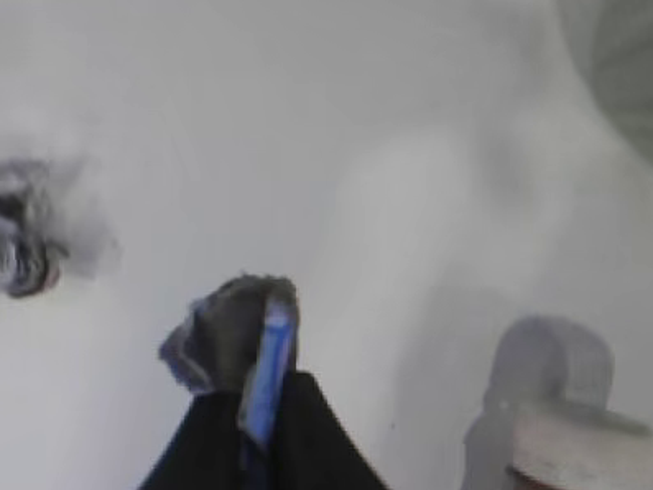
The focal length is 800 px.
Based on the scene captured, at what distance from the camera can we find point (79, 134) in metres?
0.216

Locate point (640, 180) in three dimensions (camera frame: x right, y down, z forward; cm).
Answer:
(8.5, -1.8, 22.8)

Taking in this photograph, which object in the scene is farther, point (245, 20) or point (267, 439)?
point (245, 20)

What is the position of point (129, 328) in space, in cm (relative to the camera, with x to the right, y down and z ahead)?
(-5.5, 2.3, 22.1)

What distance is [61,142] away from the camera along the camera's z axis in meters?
0.216

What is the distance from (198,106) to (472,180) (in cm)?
7.8

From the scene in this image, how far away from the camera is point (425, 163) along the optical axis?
22.4 cm

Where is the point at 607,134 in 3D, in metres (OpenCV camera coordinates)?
(0.076, -0.030, 0.226)

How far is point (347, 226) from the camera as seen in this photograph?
0.224 m

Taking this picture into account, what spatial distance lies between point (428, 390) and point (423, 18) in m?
0.102

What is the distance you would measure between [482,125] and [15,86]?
0.128m

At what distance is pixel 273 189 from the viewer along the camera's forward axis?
0.726ft

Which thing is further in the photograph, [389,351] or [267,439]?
[389,351]

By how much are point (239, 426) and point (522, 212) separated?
145 mm

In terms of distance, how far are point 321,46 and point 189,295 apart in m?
0.077

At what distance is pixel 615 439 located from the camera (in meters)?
0.195

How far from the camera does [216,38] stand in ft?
0.710

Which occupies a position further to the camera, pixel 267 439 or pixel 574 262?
pixel 574 262

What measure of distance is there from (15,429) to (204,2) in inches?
5.09

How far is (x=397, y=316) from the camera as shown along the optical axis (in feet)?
0.743

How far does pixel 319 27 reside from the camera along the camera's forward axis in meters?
0.218
